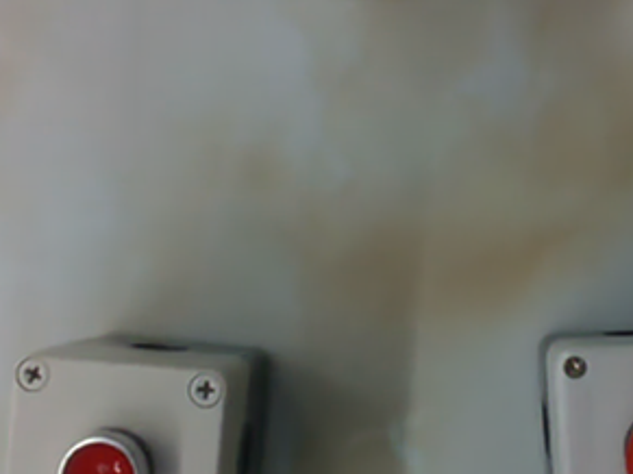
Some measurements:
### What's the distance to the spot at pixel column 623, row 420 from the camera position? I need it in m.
0.329 metres

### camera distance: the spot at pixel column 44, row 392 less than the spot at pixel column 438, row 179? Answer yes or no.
yes

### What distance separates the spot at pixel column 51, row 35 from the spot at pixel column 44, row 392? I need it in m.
0.168 metres

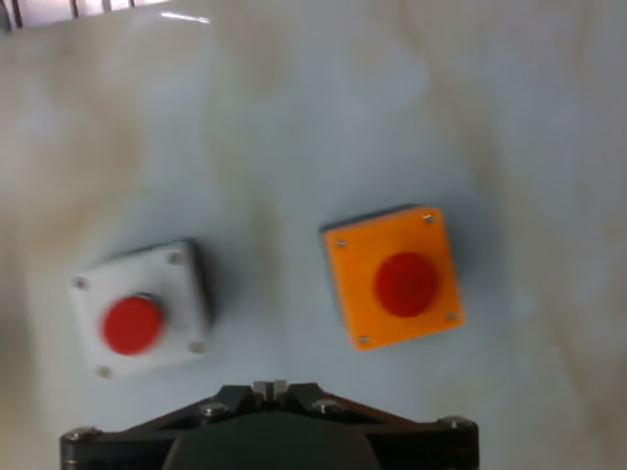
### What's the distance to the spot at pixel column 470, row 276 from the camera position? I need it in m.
0.424 metres

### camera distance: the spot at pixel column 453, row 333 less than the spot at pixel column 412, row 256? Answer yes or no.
no

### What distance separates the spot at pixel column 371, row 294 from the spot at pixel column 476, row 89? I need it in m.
0.173 metres

